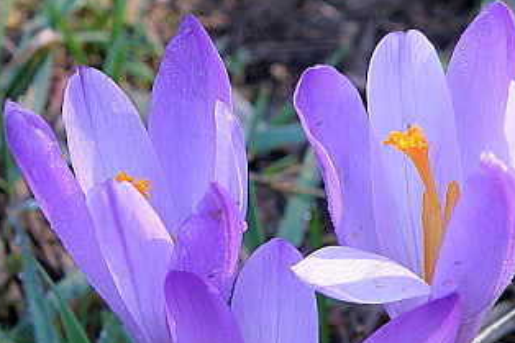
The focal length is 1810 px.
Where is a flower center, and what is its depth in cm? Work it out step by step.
Pixel: (430, 196)
Edge pixels: (412, 125), (430, 283)
Size in pixels = √((430 - 412)² + (283 - 125)²) = 159 px
True size ≈ 2.1 cm
Distance = focal length × true size / size in pixels = 1810 × 2.1 / 159 = 23.9 cm
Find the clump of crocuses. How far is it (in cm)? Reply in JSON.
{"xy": [266, 314], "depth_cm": 23.8}
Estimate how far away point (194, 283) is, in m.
0.22
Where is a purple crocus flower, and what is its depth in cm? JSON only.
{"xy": [427, 186], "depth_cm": 23.7}
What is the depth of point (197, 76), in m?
0.24
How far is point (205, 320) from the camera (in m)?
0.22
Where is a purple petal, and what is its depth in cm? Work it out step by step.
Pixel: (399, 110)
Edge pixels: (407, 266), (412, 30)
Size in pixels = √((412 - 407)² + (266 - 30)²) = 236 px
True size ≈ 3.2 cm
Distance = focal length × true size / size in pixels = 1810 × 3.2 / 236 = 24.5 cm
